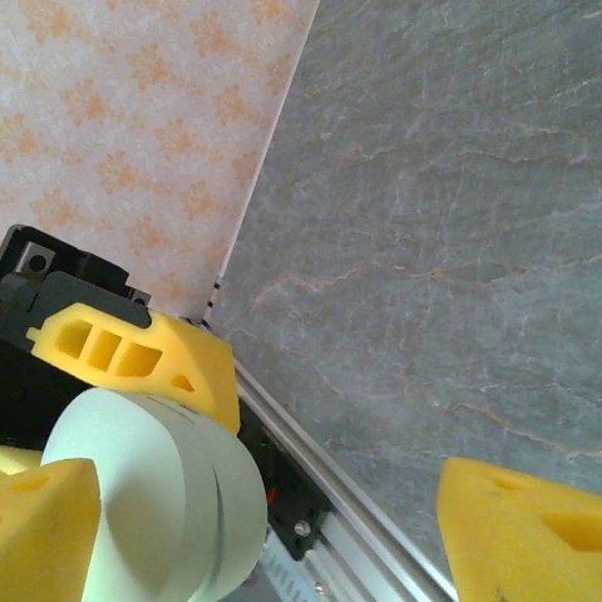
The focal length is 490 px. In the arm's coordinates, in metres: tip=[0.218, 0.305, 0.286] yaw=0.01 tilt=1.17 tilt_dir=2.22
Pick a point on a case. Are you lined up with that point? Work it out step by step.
Case: at (156, 491)
Where the gripper would land if lowered vertically: right of the image
Error right in the image ≈ -0.011 m
Error up in the image ≈ -0.002 m
Image right, in the arm's axes = (cos(yaw), sin(yaw)) = (cos(0.01), sin(0.01)) = (1.000, 0.010)
Image up, in the arm's axes = (-sin(yaw), cos(yaw)) = (-0.010, 1.000)
Move = error right × image right + error up × image up = -0.011 × (1.000, 0.010) + (-0.002) × (-0.010, 1.000) = (-0.011, -0.002) m
Target = tip + move = (0.218, 0.305) + (-0.011, -0.002) = (0.207, 0.303) m
Length of the move = √((-0.011)² + (-0.002)²) = 0.011 m
Lined up (within 0.02 m)? 0.011 < 0.02, so yes
